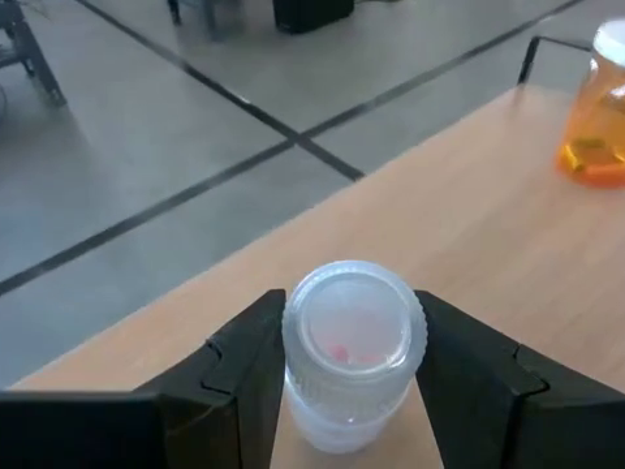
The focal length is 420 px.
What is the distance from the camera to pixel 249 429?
63mm

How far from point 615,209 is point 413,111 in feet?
7.049

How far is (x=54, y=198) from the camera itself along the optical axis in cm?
185.1

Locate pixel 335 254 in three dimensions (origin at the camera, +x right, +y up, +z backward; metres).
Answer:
(0.010, -0.009, -0.188)

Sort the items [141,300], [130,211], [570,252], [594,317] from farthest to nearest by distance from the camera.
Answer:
[130,211] → [141,300] → [570,252] → [594,317]

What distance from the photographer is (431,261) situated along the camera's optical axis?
181mm

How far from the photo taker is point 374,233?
19.5cm

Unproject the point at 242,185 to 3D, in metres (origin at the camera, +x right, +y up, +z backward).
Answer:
(-0.302, 0.212, -1.838)

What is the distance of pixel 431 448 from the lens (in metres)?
0.127

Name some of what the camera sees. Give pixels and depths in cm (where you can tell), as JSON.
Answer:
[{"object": "shelf", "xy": [509, 248], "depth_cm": 18.3}, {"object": "small clear bottle", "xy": [350, 351]}]

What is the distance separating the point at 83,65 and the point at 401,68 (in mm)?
2117

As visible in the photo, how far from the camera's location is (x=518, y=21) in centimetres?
302.5

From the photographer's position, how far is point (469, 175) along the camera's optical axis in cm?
22.1

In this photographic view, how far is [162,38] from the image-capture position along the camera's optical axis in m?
3.185

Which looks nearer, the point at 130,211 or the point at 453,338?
the point at 453,338

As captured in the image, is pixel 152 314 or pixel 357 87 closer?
pixel 152 314

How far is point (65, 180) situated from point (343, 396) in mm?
2193

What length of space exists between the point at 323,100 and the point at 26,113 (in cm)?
169.3
